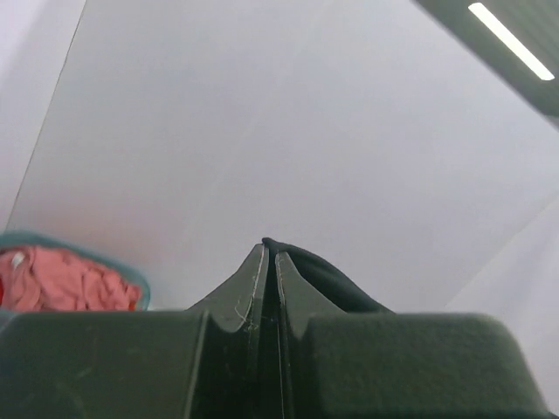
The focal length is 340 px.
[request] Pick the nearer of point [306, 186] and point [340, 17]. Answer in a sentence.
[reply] Between point [340, 17] and point [306, 186], the nearer to the camera turns out to be point [340, 17].
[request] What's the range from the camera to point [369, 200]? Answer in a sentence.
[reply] Relative to the camera, point [369, 200] sits at a depth of 894 millimetres.
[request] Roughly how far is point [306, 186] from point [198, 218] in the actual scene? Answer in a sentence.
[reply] Point [306, 186] and point [198, 218] sit about 281 millimetres from each other.
